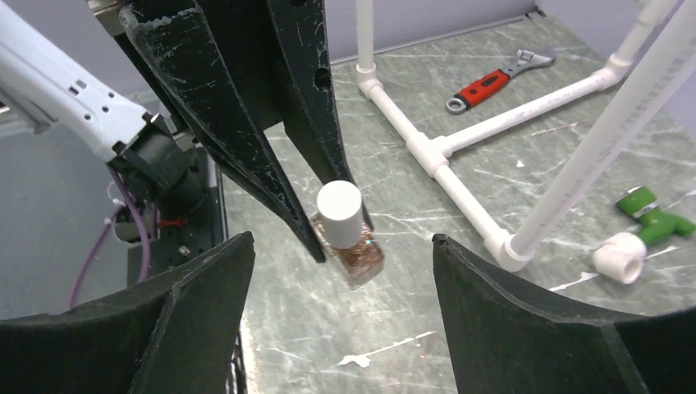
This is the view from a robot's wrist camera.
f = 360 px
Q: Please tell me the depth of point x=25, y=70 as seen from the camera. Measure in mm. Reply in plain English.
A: 332 millimetres, roughly.
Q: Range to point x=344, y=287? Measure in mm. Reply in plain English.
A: Roughly 439 millimetres from the viewpoint.
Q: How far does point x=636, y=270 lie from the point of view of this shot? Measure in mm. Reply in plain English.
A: I'd say 394 millimetres.
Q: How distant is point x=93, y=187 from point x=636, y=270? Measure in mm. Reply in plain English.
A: 743 millimetres
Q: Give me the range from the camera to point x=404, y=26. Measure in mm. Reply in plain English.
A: Somewhere near 729 millimetres.
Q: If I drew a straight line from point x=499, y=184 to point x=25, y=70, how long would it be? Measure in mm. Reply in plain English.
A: About 557 millimetres apart.
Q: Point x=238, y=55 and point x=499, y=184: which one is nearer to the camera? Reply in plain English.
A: Pretty sure it's point x=238, y=55.
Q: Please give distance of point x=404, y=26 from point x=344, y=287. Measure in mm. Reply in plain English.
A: Best guess: 556 millimetres.
